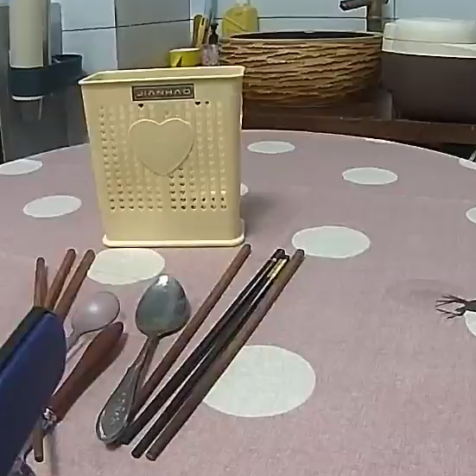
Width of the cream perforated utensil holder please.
5.2 inches.

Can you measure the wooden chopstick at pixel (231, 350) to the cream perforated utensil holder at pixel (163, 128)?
7.9 inches.

